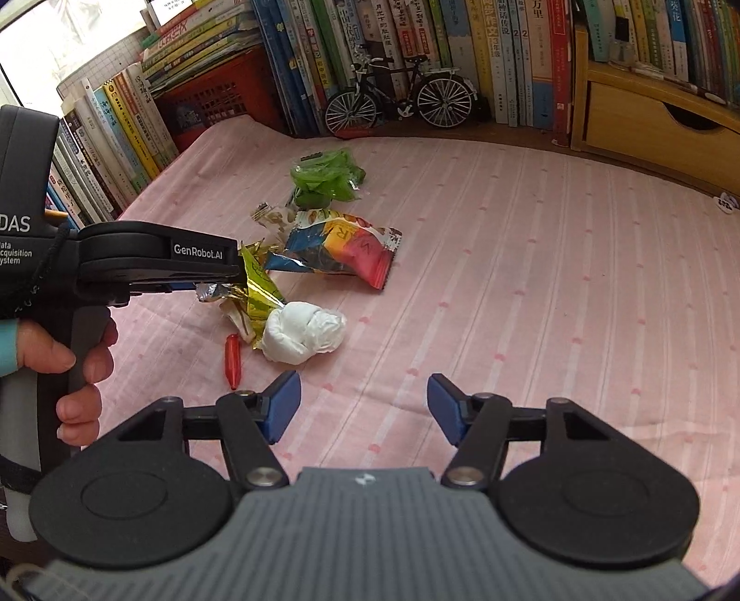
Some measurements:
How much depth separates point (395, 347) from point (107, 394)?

approx. 3.6 centimeters

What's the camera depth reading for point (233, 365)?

approx. 21.9 centimeters

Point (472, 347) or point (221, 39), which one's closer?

point (472, 347)

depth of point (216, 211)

approx. 36.3 centimeters

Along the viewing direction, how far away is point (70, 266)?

approx. 9.4 centimeters

